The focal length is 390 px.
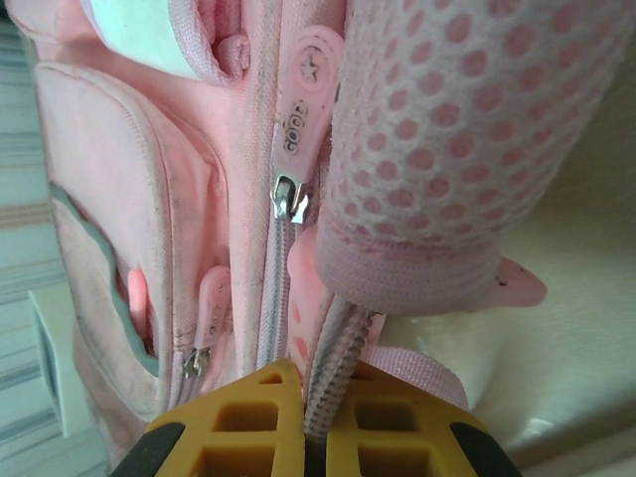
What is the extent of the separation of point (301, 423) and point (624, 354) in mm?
90

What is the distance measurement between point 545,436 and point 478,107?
0.398ft

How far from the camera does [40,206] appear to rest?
1.892 ft

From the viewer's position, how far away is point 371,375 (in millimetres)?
82

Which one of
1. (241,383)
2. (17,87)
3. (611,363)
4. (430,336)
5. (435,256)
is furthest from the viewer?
(17,87)

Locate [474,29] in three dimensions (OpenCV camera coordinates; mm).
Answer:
(15, -20, 37)

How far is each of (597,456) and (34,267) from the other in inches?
26.54

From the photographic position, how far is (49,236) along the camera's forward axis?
0.58 meters

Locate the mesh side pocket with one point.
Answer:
(447, 129)

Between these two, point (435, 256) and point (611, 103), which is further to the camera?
point (611, 103)

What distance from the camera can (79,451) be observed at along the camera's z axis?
598mm

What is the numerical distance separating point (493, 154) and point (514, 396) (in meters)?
0.11

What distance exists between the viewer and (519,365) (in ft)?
0.40

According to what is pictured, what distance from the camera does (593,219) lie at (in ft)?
0.33

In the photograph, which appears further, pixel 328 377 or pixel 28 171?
pixel 28 171

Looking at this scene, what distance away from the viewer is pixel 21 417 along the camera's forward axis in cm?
55.2

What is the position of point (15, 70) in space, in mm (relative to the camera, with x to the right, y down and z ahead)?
(-433, -240, 560)

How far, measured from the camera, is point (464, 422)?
0.06 m

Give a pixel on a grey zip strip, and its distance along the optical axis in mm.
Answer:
(333, 368), 59 mm
